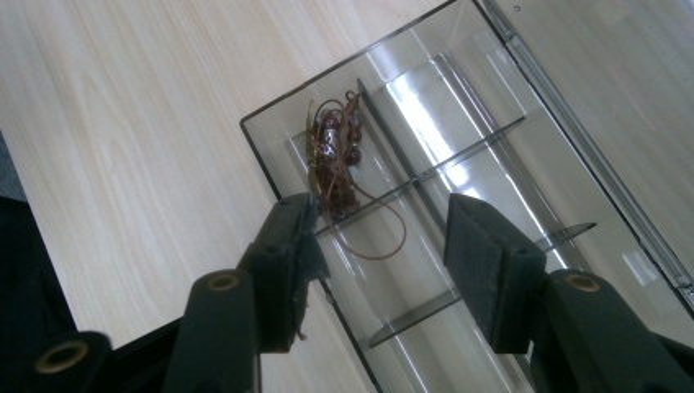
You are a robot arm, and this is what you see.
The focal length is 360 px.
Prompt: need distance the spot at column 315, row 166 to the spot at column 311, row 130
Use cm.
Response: 2.0 centimeters

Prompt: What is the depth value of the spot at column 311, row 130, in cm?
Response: 18.1 centimeters

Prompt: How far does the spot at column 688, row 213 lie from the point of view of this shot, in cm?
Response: 18.3 centimeters

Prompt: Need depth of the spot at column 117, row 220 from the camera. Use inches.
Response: 8.5 inches

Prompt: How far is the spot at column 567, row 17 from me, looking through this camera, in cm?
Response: 20.2 centimeters

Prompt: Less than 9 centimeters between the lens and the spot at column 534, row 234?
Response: No

